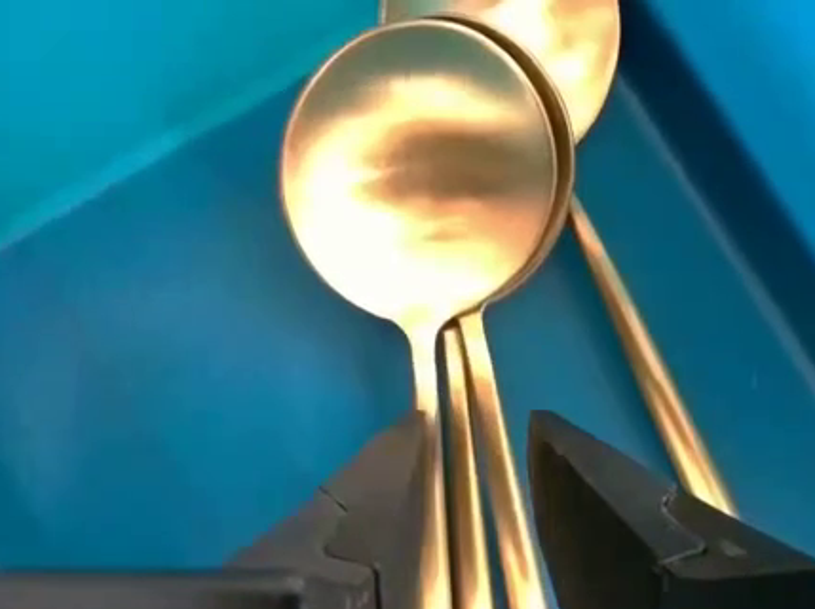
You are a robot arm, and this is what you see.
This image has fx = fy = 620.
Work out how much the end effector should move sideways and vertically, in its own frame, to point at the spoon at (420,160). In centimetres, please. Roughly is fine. 1 centimetre left, 5 centimetres up
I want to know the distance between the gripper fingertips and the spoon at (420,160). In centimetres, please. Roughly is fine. approx 5 centimetres
